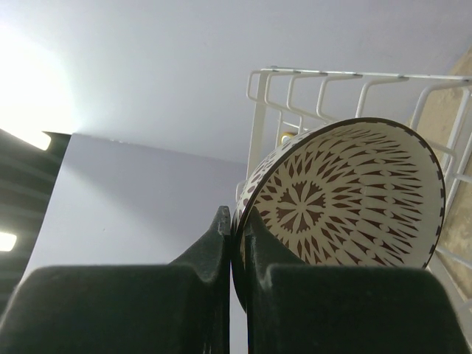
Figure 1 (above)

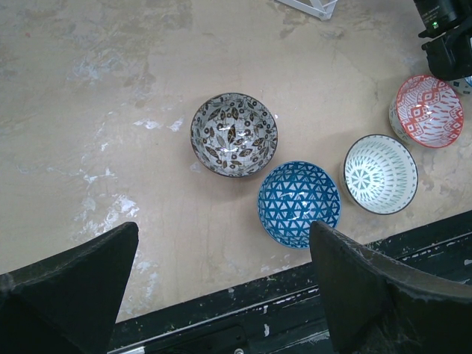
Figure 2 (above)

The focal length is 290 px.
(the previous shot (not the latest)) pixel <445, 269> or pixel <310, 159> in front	Pixel <310, 159>.
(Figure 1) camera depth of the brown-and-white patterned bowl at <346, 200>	17.3 centimeters.
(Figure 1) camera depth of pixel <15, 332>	3.0 centimeters.
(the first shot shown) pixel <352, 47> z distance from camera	34.9 centimeters.
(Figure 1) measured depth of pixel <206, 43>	40.2 centimeters.
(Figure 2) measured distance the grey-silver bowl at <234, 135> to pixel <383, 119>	26.4 centimeters.
